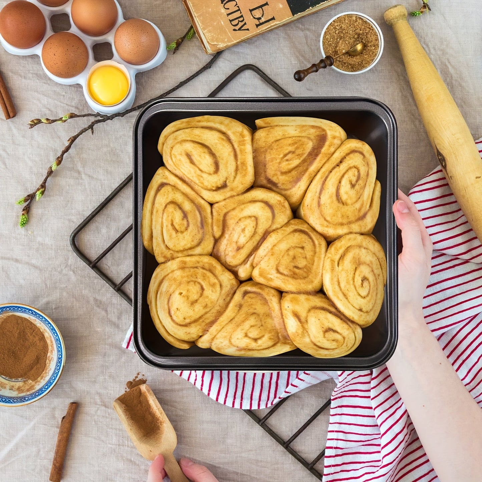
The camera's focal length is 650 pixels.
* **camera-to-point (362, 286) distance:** 53.9 cm
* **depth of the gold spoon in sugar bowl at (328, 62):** 67.7 cm
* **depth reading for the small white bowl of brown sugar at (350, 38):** 70.2 cm
